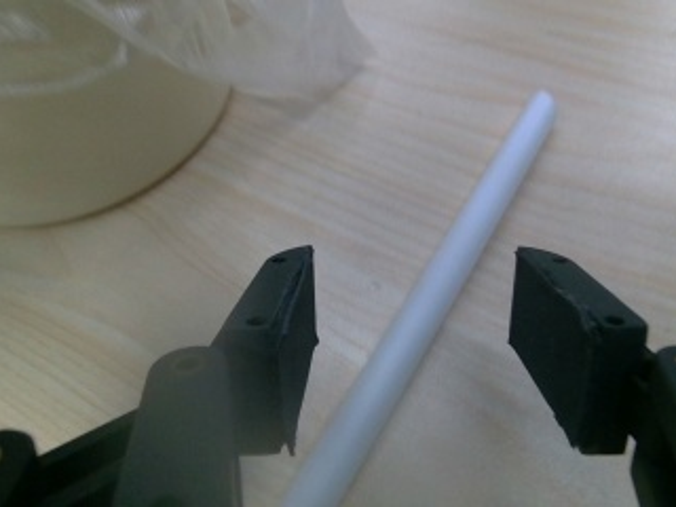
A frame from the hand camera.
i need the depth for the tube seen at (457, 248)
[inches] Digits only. 5.5
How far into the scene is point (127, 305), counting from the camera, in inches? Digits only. 5.9
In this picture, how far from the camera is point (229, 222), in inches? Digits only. 6.4
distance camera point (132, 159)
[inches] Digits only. 6.2
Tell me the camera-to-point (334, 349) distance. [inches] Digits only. 5.3
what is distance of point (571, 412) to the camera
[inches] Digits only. 2.9
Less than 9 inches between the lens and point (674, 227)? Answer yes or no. Yes.
